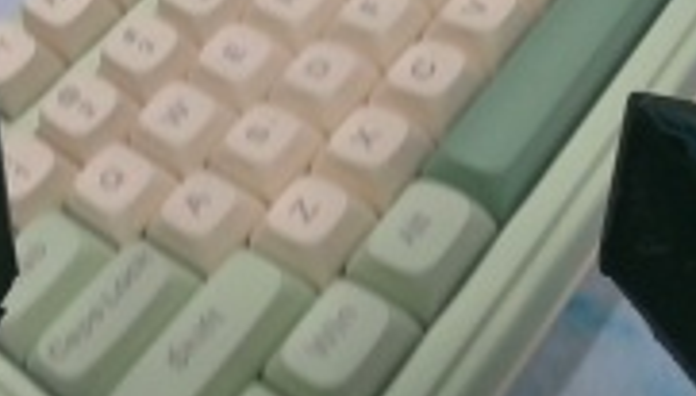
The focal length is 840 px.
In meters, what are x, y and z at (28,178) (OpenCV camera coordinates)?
(-0.064, -0.004, 0.161)

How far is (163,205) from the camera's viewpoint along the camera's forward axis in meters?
0.162

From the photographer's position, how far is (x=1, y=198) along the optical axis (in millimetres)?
98

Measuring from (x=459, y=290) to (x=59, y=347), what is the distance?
7.0cm

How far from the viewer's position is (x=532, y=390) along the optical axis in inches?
6.11

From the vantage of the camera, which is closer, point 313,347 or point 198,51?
point 313,347

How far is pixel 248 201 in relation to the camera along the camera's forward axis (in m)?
0.155

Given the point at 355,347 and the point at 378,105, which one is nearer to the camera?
the point at 355,347

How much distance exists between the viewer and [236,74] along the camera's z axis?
0.172 m

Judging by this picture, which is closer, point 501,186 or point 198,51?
point 501,186

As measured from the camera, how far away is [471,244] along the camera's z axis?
146 mm

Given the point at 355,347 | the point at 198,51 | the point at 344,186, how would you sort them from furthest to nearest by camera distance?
the point at 198,51
the point at 344,186
the point at 355,347

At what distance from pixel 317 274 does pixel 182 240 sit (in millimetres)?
26

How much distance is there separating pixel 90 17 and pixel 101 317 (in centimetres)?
7.7

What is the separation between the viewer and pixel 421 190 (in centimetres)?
15.0

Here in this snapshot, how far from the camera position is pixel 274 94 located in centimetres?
17.0

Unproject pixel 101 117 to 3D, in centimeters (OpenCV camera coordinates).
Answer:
(-5.1, -1.7, 16.8)

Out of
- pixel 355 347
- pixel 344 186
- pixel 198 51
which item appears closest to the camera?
pixel 355 347

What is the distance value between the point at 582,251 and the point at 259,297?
0.197 feet

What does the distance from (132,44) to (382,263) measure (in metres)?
0.077

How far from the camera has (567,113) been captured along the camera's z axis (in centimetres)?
15.9

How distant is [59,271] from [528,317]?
0.277ft

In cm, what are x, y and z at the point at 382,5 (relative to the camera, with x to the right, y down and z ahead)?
(0.7, -4.0, 17.6)
